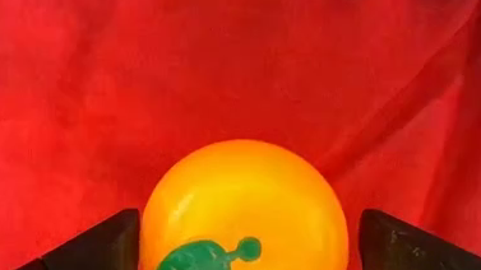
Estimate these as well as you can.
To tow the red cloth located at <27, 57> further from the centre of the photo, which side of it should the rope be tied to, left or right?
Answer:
left
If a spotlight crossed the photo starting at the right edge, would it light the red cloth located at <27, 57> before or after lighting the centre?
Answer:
after
